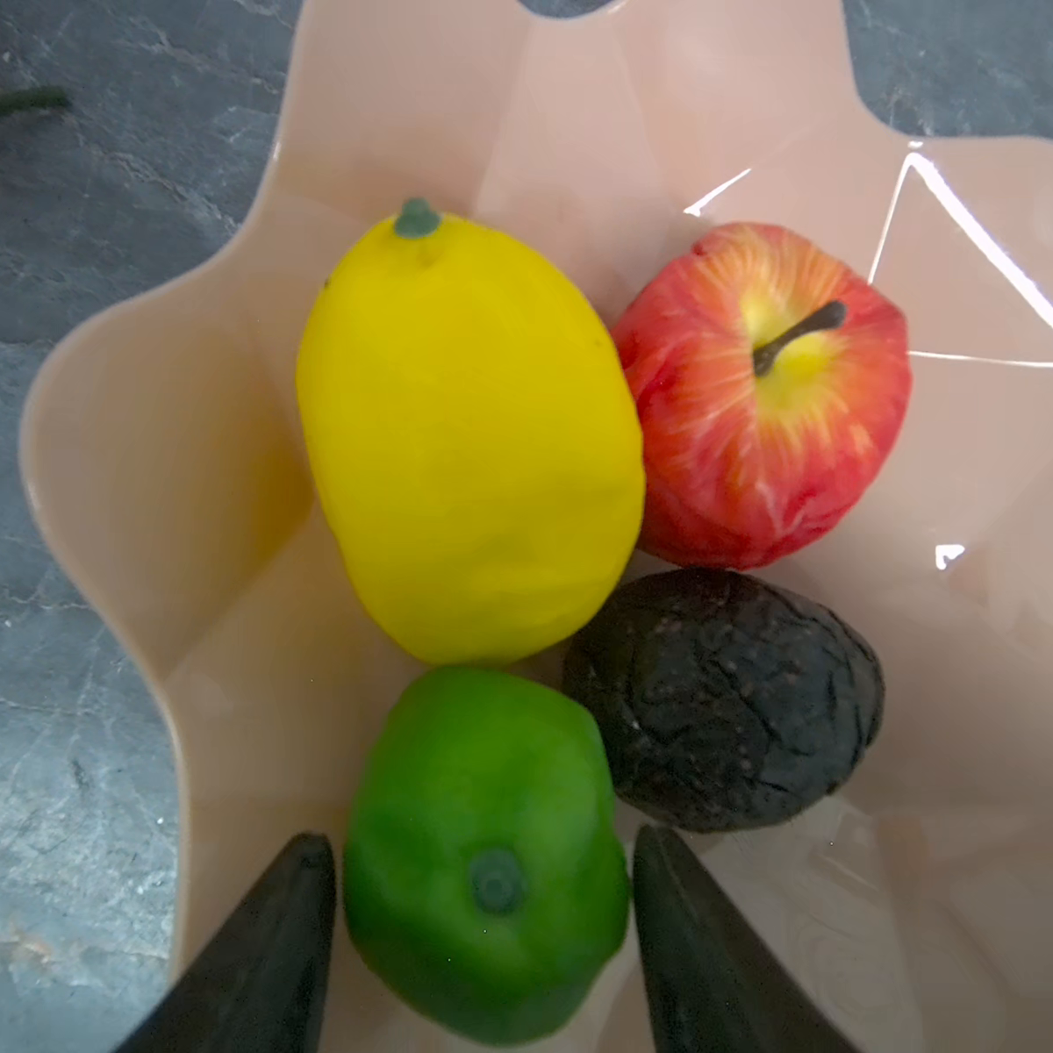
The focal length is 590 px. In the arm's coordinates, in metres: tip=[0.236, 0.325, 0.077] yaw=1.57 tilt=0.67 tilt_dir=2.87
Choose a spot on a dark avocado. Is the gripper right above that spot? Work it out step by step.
Dark avocado: at (731, 689)
Spot straight below the gripper: (473, 859)
Offset right in the picture: about 0.054 m
Offset up in the picture: about 0.023 m
Picture right, in the arm's axes = (cos(yaw), sin(yaw)) = (cos(1.57), sin(1.57)) = (0.001, 1.000)
Picture up, in the arm's axes = (-sin(yaw), cos(yaw)) = (-1.000, 0.001)
Move = offset right * picture right + offset up * picture up = 0.054 * (0.001, 1.000) + 0.023 * (-1.000, 0.001) = (-0.023, 0.054) m
New position = tip + move = (0.236, 0.325) + (-0.023, 0.054) = (0.213, 0.379) m
Distance to move = sqrt((-0.023)^2 + 0.054^2) = 0.059 m
Lined up (within 0.02 m)? 0.059 >= 0.02, so no
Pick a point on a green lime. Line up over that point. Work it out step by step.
Green lime: at (485, 879)
Spot straight below the gripper: (473, 859)
Offset right in the picture: about -0.002 m
Offset up in the picture: about 0.005 m, after correcting for the viewing angle (in raw pixels, the point is below the landing spot)
Picture right, in the arm's axes = (cos(yaw), sin(yaw)) = (cos(1.57), sin(1.57)) = (0.001, 1.000)
Picture up, in the arm's axes = (-sin(yaw), cos(yaw)) = (-1.000, 0.001)
Move = offset right * picture right + offset up * picture up = -0.002 * (0.001, 1.000) + 0.005 * (-1.000, 0.001) = (-0.005, -0.002) m
New position = tip + move = (0.236, 0.325) + (-0.005, -0.002) = (0.231, 0.323) m
Distance to move = sqrt((-0.005)^2 + (-0.002)^2) = 0.005 m
Already lined up (within 0.02 m)? 0.005 < 0.02, so yes
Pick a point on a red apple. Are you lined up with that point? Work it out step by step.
Red apple: at (760, 341)
Spot straight below the gripper: (473, 859)
Offset right in the picture: about 0.055 m
Offset up in the picture: about 0.085 m
Picture right, in the arm's axes = (cos(yaw), sin(yaw)) = (cos(1.57), sin(1.57)) = (0.001, 1.000)
Picture up, in the arm's axes = (-sin(yaw), cos(yaw)) = (-1.000, 0.001)
Move = offset right * picture right + offset up * picture up = 0.055 * (0.001, 1.000) + 0.085 * (-1.000, 0.001) = (-0.085, 0.055) m
New position = tip + move = (0.236, 0.325) + (-0.085, 0.055) = (0.151, 0.380) m
Distance to move = sqrt((-0.085)^2 + 0.055^2) = 0.101 m
Lined up (within 0.02 m)? 0.101 >= 0.02, so no
